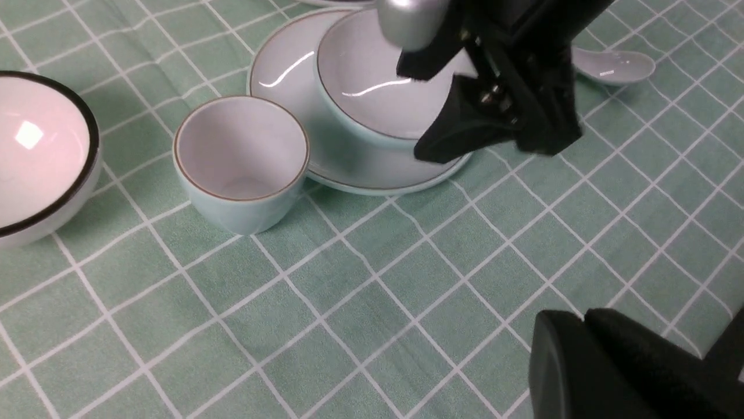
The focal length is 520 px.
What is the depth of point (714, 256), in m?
0.407
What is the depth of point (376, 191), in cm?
35.5
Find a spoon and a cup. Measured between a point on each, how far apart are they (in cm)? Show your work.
Spoon: pixel (616, 67), depth ≈ 47.6 cm
Cup: pixel (241, 144), depth ≈ 34.1 cm
Offset in the image plane ≈ 31.7 cm
Depth offset = 47.6 − 34.1 = 13.5 cm
Total distance = √(offset in the image plane² + depth offset²) = √(31.7² + 13.5²) = 34.5 cm
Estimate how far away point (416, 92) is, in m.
0.422
